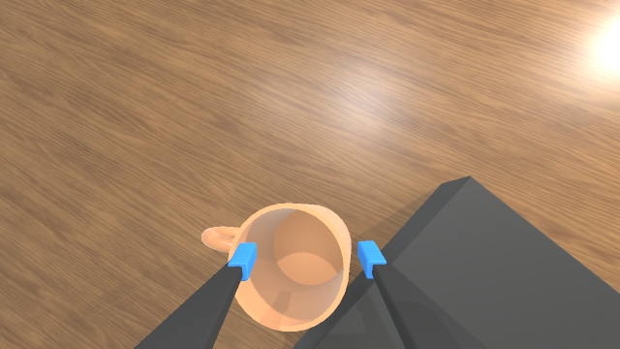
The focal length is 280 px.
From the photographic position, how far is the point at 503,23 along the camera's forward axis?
24.3 cm

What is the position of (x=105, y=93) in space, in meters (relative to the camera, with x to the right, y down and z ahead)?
(-0.221, -0.087, 0.302)

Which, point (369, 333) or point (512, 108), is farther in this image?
point (512, 108)

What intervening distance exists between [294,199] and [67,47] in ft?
1.04

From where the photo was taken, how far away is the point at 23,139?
1.025 feet

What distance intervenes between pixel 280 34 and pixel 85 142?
0.773 ft

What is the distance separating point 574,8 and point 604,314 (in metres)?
0.24

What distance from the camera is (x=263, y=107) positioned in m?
0.27

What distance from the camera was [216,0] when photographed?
293mm

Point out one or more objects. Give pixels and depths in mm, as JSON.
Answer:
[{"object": "mug", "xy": [290, 264], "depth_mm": 245}]

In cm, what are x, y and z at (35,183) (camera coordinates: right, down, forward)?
(-29.7, 1.0, 30.3)

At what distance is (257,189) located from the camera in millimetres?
262

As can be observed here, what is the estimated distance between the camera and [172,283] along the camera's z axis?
26.5 centimetres

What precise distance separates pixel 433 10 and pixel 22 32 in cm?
45.8

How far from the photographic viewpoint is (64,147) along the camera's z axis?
30.2 cm

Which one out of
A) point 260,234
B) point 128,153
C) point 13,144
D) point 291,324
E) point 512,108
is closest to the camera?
point 291,324

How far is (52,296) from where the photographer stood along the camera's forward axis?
284mm

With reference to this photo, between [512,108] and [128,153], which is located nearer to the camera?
[512,108]
